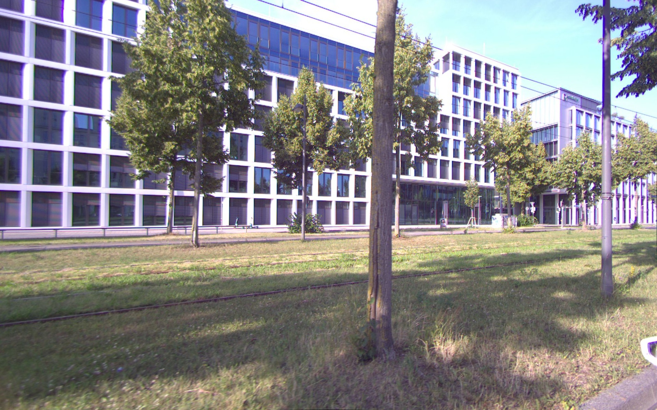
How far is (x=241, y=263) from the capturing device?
878 cm

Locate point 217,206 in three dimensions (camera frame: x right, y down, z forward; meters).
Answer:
(-12.12, -0.14, 35.87)

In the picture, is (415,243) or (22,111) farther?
(22,111)

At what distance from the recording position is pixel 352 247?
42.5ft

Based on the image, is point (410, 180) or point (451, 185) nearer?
point (410, 180)

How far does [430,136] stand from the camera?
61.4 feet

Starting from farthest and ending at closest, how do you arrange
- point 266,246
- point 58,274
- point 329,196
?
1. point 329,196
2. point 266,246
3. point 58,274

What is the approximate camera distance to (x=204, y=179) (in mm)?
23835

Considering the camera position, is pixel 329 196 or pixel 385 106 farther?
pixel 329 196

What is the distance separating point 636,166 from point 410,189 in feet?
87.6

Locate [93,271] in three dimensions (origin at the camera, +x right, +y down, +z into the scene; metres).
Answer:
(-5.15, 1.34, 7.32)

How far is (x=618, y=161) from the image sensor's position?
32.0 metres

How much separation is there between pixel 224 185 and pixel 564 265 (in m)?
32.6

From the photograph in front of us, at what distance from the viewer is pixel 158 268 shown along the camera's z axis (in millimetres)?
8114

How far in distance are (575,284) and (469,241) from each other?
9235 millimetres

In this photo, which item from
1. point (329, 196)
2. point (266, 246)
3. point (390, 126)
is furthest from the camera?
point (329, 196)

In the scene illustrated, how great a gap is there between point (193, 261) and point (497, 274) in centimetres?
755

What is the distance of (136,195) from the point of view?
31.9m

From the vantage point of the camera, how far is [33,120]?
2818 centimetres

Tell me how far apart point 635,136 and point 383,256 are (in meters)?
41.0

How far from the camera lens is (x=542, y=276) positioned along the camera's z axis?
693cm

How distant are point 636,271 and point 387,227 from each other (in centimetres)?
727

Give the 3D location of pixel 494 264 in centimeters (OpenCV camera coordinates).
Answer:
(428, 144, 882)
